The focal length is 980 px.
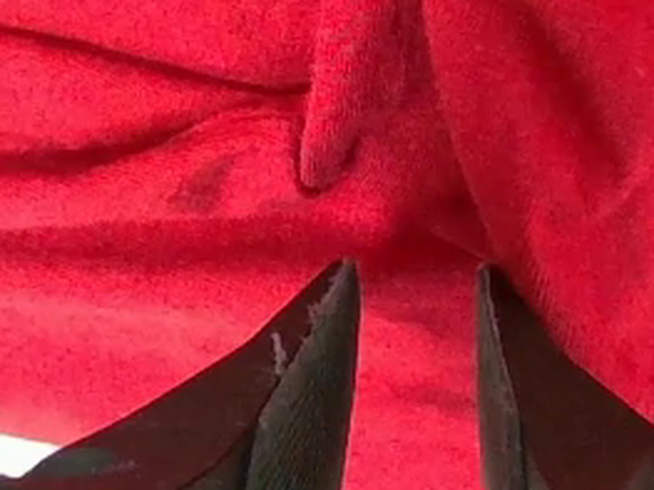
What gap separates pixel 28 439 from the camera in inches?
8.15

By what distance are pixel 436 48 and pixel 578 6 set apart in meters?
0.020

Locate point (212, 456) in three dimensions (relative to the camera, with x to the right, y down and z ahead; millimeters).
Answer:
(-9, 17, 83)

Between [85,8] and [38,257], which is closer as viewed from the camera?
[85,8]

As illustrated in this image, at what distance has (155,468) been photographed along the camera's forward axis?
79 mm

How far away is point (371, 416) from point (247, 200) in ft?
0.193

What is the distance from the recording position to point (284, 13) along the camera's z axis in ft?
0.477

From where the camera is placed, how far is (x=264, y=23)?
0.147 meters

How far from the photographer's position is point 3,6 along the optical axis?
0.152 metres

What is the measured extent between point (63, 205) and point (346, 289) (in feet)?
0.154

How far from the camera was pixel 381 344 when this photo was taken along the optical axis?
0.176m

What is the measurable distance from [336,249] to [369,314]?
15 millimetres

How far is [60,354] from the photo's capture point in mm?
194

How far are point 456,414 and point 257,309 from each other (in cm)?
4.8

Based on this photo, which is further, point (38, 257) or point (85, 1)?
point (38, 257)

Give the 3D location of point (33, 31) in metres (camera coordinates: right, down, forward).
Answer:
(-0.045, -0.033, 0.154)

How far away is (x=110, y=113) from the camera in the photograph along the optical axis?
15.6 centimetres

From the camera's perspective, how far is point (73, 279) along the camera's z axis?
0.170 metres

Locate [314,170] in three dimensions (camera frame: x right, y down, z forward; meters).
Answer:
(-0.002, -0.011, 0.148)

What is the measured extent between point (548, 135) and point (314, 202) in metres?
0.040
